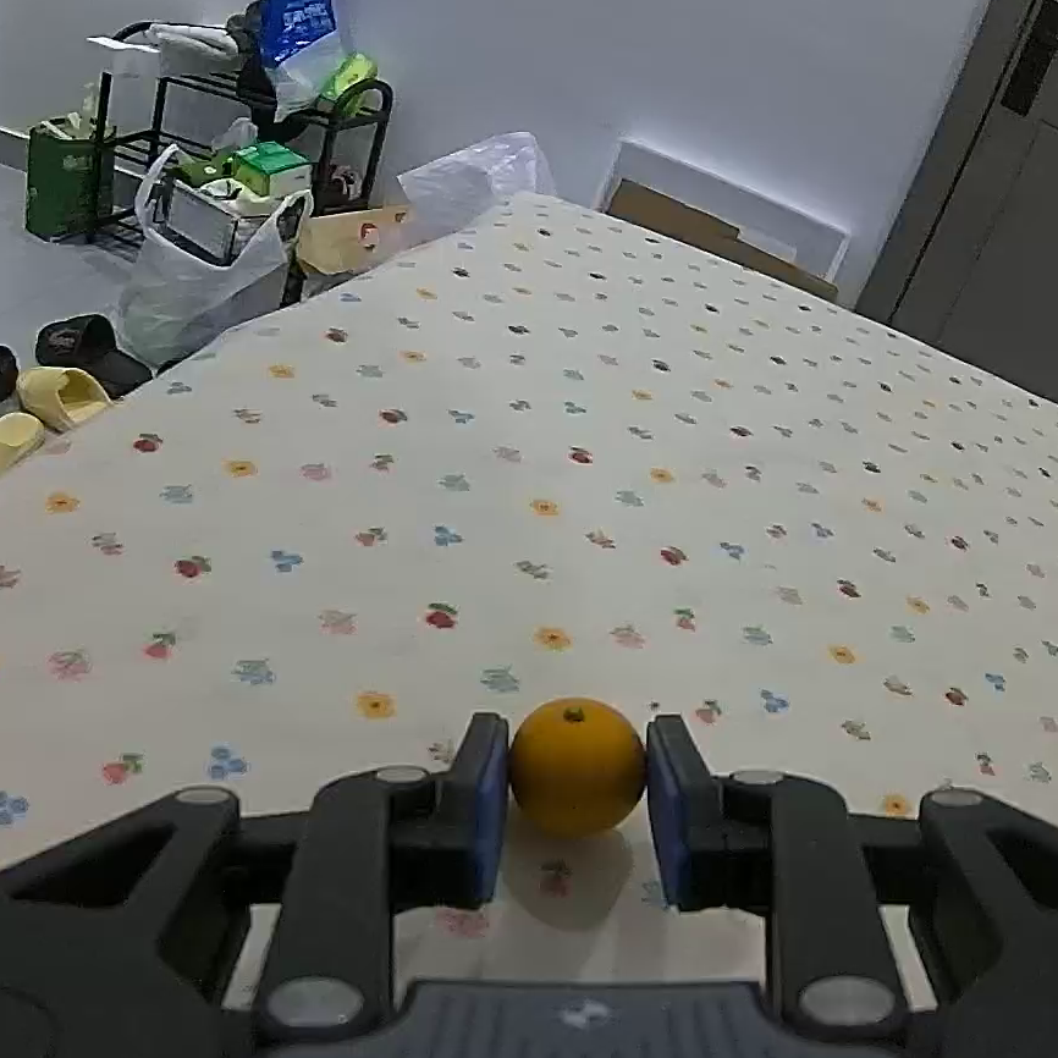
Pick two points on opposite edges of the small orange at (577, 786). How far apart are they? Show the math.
Actual size ~ 2.3 cm
Endpoints: (577, 698), (577, 836)
Size in pixels = 836 - 698 = 138 px
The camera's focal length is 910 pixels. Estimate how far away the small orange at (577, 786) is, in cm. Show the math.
Depth = focal length * actual size / size in pixels = 910 * 2.3 / 138 = 15.2 cm
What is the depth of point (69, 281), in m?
1.686
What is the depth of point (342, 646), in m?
0.187
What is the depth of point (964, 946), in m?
0.075
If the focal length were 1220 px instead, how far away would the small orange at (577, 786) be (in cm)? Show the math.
Depth = focal length * actual size / size in pixels = 1220 * 2.3 / 138 = 20.3 cm
